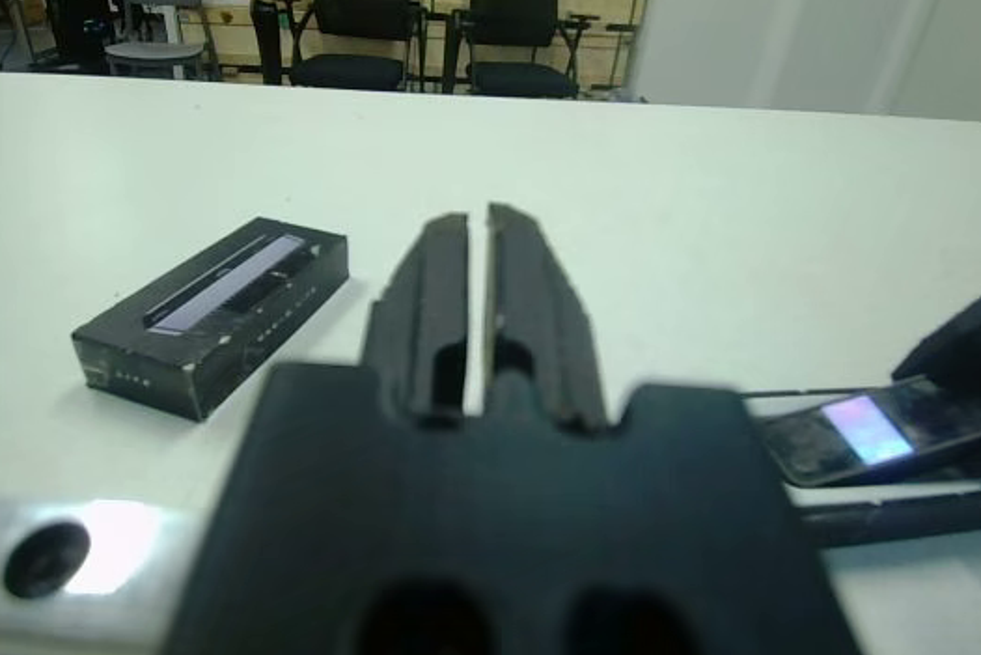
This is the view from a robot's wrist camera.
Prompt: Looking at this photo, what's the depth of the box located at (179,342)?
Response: 19.9 cm

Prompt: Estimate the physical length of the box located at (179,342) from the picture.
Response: 11.6 cm

